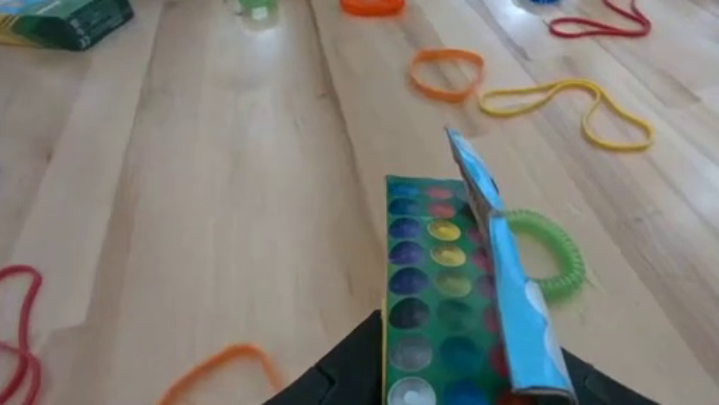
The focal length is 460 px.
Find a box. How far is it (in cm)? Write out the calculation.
Position in the image: (474, 369)
Edge pixels: (385, 315), (547, 315)
Span in pixels = 547 - 385 = 162 px
Actual span ≈ 2.7 cm
Depth = focal length · actual span / span in pixels = 460 · 2.7 / 162 = 7.7 cm
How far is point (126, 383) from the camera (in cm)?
18.4
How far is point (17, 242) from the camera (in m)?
0.237
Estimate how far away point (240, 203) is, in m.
0.249
